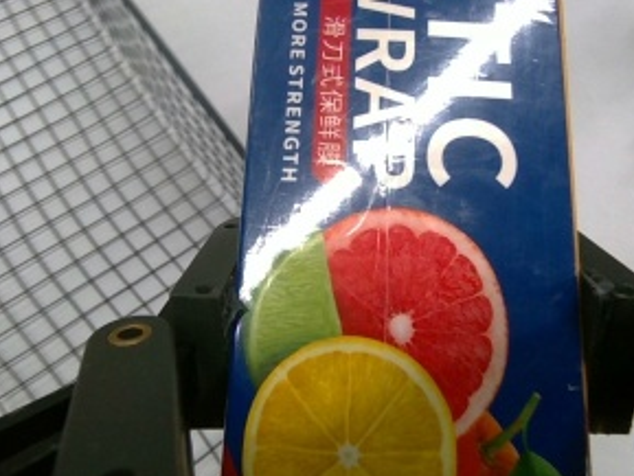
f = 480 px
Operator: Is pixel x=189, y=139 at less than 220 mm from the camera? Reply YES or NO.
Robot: NO
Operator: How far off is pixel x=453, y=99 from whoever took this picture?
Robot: 81 mm
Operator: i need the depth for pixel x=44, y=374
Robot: 243 mm
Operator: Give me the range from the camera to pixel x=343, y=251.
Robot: 76 mm
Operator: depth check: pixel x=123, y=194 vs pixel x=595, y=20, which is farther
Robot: Pixel x=595, y=20
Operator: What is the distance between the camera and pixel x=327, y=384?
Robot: 71 mm
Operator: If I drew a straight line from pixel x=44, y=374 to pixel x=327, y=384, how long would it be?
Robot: 225 mm
